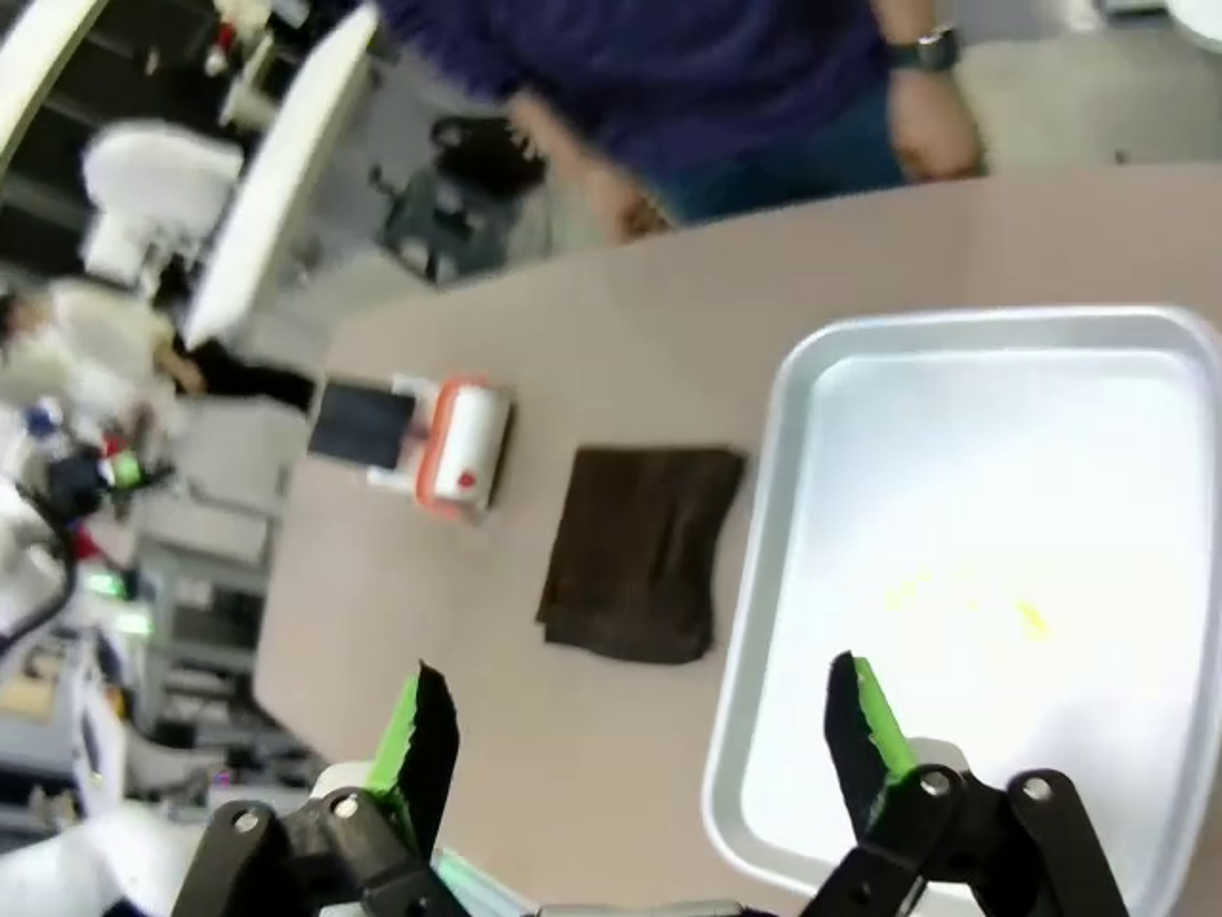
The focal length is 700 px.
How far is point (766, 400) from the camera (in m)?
0.488
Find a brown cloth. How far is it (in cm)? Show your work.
Position in the image: (631, 574)
Endpoints: (619, 657), (657, 449)
Apparent size = sqrt((657 - 619)^2 + (657 - 449)^2) = 211 px
Real size: about 15.9 cm
Distance = focal length * real size / apparent size = 700 * 15.9 / 211 = 52.7 cm
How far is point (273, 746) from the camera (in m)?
2.061
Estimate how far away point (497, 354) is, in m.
0.711
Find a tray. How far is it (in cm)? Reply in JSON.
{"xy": [986, 516], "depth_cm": 36.7}
